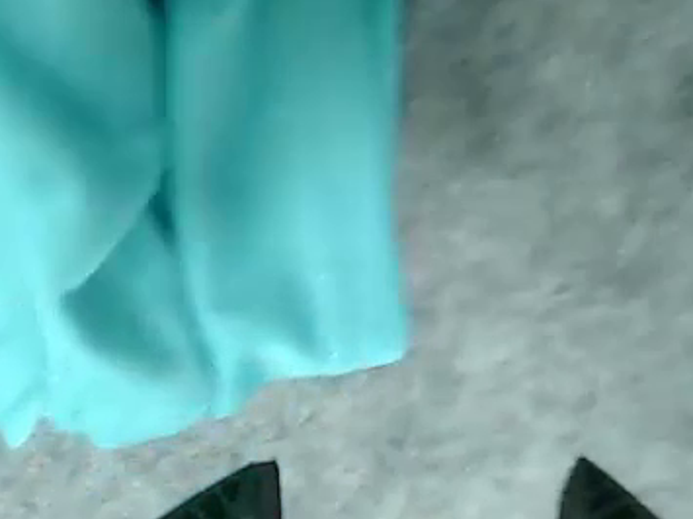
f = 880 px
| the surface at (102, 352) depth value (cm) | 18 |
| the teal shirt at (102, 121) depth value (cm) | 17 |
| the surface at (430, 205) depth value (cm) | 19 |
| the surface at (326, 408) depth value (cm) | 20 |
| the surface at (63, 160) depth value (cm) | 16 |
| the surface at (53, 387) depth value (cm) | 19 |
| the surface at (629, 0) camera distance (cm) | 17 |
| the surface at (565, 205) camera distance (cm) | 18 |
